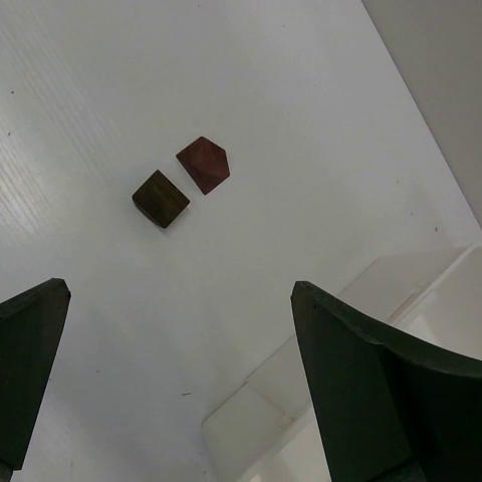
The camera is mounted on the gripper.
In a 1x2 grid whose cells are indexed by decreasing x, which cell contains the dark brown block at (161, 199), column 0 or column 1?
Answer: Column 1.
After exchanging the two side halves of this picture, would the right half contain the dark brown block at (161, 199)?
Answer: Yes.
